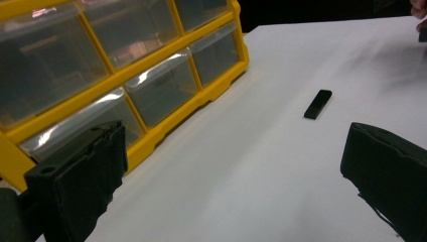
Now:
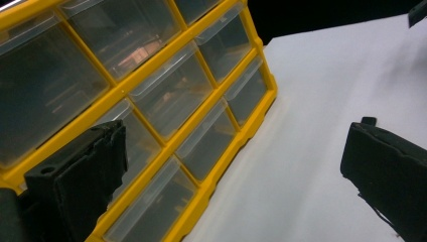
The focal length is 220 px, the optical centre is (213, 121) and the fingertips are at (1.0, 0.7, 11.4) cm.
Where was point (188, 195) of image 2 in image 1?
[133, 138]
